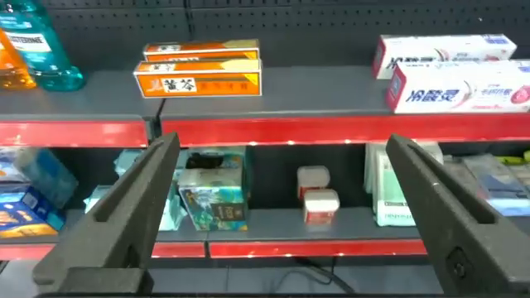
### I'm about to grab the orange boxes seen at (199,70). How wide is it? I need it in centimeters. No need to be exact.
About 5 cm.

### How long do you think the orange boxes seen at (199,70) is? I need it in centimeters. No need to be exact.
I'd say 18 cm.

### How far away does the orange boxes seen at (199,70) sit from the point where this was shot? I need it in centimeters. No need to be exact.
It's about 40 cm away.

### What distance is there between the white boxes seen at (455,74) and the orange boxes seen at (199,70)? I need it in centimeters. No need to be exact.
It's about 34 cm.

